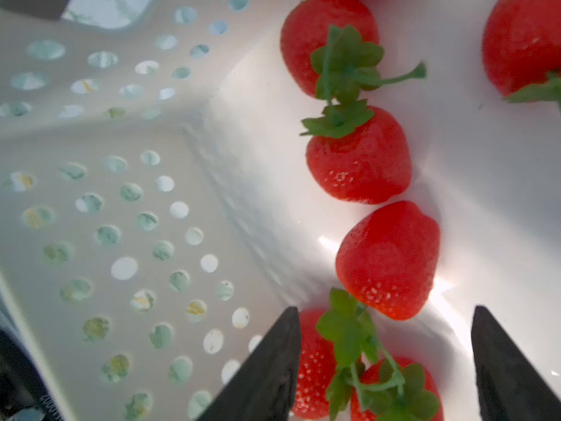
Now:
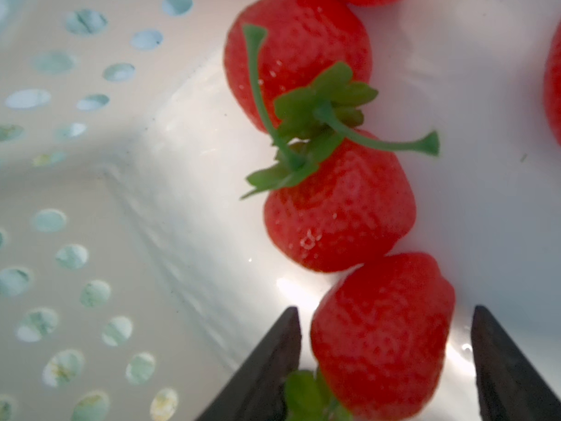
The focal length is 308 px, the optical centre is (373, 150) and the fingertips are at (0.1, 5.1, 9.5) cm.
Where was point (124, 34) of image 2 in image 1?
[205, 24]
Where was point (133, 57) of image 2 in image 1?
[209, 40]
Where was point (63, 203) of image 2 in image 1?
[157, 149]
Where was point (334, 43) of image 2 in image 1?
[349, 21]
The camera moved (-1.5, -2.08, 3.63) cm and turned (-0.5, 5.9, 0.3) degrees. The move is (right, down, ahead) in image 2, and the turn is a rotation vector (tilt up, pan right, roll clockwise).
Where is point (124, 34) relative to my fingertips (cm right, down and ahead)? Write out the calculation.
Same point in image 1: (205, 24)
Lens distortion: small
Without the rotation = (205, 24) rotated by (0.5, -5.9, -0.3) degrees = (160, 13)
Shift in x = 160 − 124 = 36 px
Pixels from centre = 160 − 373 = -213 px
Depth = (focal length × move right − pixels from centre × move ahead) ÷ shift = (308 × (-1.5) − (-213) × 3.63) ÷ 36 = (-462 − (-773.19)) ÷ 36 = 311.19 ÷ 36 = 8.6 cm
Right of the camera ≈ -7.0 cm
Down from the camera ≈ -3.0 cm
From the fingertips = (right, down, depth) − fingertips = (-7.0, -3.0, 8.6) − (0.1, 5.1, 9.5) = (-7.1, -8.1, -0.9) cm
Would the fingertips close on that exact spot? no
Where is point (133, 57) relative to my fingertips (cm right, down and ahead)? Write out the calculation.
Same point in image 1: (209, 40)
Lens distortion: small
Without the rotation = (209, 40) rotated by (0.5, -5.9, -0.3) degrees = (164, 31)
Shift in x = 164 − 133 = 31 px
Pixels from centre = 164 − 373 = -209 px
Depth = (focal length × move right − pixels from centre × move ahead) ÷ shift = (308 × (-1.5) − (-209) × 3.63) ÷ 31 = (-462 − (-758.67)) ÷ 31 = 296.67 ÷ 31 = 9.6 cm
Right of the camera ≈ -7.5 cm
Down from the camera ≈ -2.7 cm
From the fingertips = (right, down, depth) − fingertips = (-7.5, -2.7, 9.6) − (0.1, 5.1, 9.5) = (-7.6, -7.8, 0.1) cm
Would the fingertips close on that exact spot? no
